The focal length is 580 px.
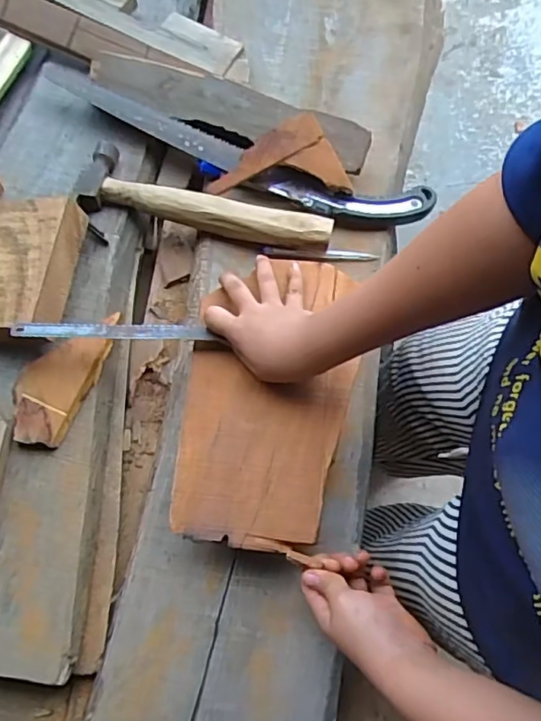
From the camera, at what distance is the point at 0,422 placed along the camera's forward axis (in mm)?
576

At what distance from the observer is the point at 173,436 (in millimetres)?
609

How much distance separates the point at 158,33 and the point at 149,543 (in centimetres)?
63.2

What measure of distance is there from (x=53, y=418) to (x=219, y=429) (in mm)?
172

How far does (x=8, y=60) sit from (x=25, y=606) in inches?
25.50

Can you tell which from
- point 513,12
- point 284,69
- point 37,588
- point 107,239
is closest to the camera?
point 37,588

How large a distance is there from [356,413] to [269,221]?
0.773 feet

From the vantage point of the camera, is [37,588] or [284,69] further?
[284,69]

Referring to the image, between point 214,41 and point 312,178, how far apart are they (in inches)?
9.40

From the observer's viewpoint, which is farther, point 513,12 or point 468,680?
point 513,12

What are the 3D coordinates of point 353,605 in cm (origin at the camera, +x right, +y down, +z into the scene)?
(6.5, 19.2, 45.1)

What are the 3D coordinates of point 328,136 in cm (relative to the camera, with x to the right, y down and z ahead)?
(6.8, -26.3, 68.3)

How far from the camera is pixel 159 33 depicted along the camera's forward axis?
75.2 centimetres

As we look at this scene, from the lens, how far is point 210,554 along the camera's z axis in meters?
0.571

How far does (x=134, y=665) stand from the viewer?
1.734 feet

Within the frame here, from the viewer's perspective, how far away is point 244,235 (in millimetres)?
669

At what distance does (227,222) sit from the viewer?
2.170ft

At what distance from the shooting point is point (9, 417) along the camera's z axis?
0.585m

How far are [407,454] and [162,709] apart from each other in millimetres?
539

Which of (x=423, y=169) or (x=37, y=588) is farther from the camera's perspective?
(x=423, y=169)

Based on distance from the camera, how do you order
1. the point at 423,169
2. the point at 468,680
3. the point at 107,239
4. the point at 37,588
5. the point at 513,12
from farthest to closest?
1. the point at 513,12
2. the point at 423,169
3. the point at 107,239
4. the point at 37,588
5. the point at 468,680

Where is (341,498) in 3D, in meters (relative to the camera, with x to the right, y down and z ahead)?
(0.073, 0.142, 0.594)

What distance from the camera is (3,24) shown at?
75.9 cm
